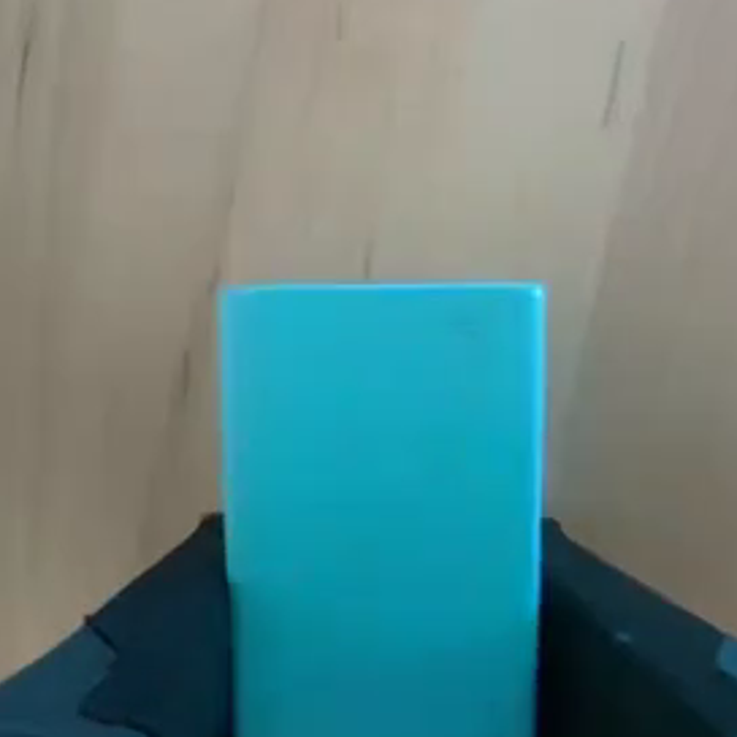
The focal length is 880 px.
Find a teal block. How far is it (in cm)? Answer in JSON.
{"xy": [380, 375], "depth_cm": 7.9}
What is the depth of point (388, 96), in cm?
9.9
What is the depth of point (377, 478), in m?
0.080
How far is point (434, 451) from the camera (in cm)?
7.9
